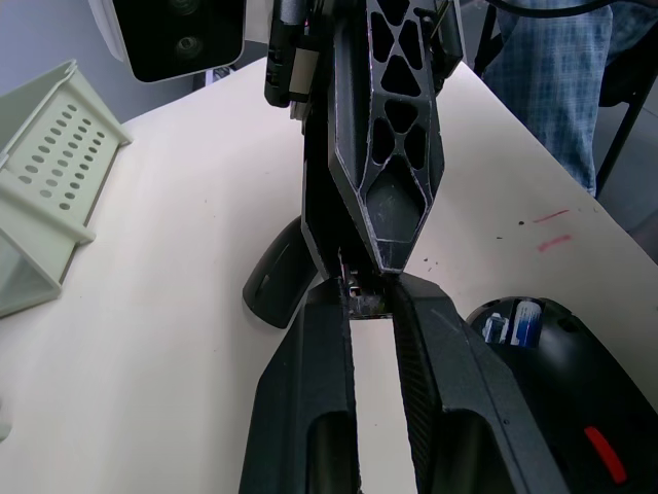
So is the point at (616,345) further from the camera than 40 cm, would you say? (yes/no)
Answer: No.
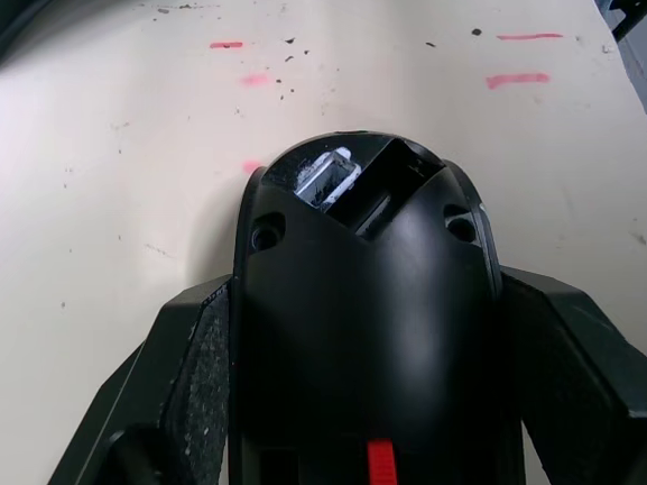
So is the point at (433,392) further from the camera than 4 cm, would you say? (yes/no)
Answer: Yes.
